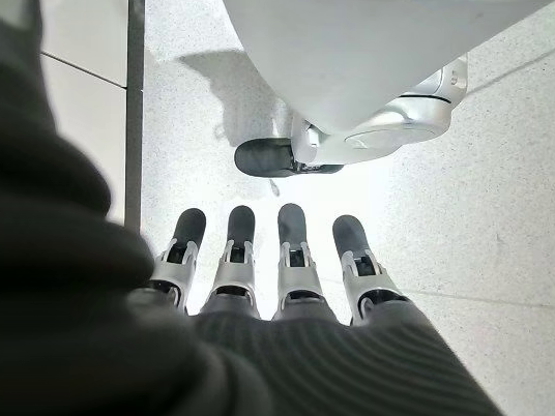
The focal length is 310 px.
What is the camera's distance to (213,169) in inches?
21.54

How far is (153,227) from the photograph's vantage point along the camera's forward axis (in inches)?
21.82

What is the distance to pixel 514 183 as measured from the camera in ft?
1.810

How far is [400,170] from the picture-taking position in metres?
0.554

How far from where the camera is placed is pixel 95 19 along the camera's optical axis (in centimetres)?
36.7

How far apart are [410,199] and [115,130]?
489mm

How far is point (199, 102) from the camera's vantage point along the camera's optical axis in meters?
0.532

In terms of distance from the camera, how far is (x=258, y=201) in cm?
55.9

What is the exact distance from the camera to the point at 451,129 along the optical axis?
1.787 feet

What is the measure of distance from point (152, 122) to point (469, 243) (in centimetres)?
58.9

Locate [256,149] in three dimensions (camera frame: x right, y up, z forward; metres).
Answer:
(-0.036, 0.098, 0.516)

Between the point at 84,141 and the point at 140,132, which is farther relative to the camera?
the point at 140,132

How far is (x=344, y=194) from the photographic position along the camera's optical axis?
560 mm

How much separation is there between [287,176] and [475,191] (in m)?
0.314

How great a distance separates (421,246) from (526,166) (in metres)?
0.205

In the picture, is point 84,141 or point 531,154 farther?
point 531,154

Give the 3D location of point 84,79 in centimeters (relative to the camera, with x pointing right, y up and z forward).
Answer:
(-23.8, 16.0, 36.0)

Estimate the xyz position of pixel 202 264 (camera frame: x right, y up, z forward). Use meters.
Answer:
(-0.144, -0.108, 0.572)

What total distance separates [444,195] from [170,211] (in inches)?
18.92

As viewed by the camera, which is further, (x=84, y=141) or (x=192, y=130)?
(x=192, y=130)

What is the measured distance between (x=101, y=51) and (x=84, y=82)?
0.054 m
